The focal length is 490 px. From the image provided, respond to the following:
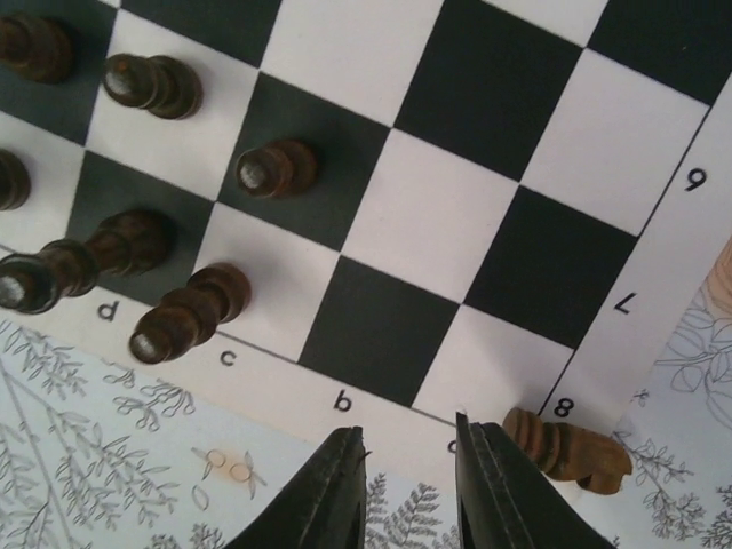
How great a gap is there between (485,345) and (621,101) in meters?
0.07

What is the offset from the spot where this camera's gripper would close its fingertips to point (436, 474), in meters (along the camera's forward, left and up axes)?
(0.059, -0.012, -0.029)

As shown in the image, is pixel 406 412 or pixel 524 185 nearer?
pixel 524 185

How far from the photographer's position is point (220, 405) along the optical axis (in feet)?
0.51

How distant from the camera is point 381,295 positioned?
0.14m

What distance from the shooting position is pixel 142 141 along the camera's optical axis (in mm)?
138

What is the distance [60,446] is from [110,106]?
0.360ft

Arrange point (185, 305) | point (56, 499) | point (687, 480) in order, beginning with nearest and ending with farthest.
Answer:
1. point (185, 305)
2. point (687, 480)
3. point (56, 499)

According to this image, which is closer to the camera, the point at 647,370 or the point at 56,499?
the point at 647,370

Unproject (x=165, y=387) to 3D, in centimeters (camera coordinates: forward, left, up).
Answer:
(15.8, 6.2, -3.5)

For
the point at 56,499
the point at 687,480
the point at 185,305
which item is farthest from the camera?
the point at 56,499

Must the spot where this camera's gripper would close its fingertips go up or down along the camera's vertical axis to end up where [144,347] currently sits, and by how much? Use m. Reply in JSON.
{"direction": "up", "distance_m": 0.019}

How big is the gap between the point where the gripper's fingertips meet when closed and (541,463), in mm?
56

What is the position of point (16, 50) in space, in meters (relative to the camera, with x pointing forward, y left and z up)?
(0.120, 0.080, 0.051)

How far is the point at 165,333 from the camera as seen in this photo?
10.9 cm

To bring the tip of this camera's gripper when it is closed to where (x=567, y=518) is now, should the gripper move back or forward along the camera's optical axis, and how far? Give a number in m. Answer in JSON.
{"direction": "back", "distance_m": 0.038}

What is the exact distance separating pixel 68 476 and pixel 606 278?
18.2cm

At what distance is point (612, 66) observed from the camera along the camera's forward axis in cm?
11.9

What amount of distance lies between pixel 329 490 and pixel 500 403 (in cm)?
9.0

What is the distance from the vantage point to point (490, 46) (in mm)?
122

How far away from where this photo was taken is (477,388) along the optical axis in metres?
0.14

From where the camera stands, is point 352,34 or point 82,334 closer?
point 352,34

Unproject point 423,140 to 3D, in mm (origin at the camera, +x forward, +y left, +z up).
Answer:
(129, -15, 35)

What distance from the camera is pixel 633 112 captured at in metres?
0.12

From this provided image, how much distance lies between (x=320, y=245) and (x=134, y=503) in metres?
0.11

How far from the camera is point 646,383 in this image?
140 millimetres

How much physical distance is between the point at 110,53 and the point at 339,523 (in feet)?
0.42
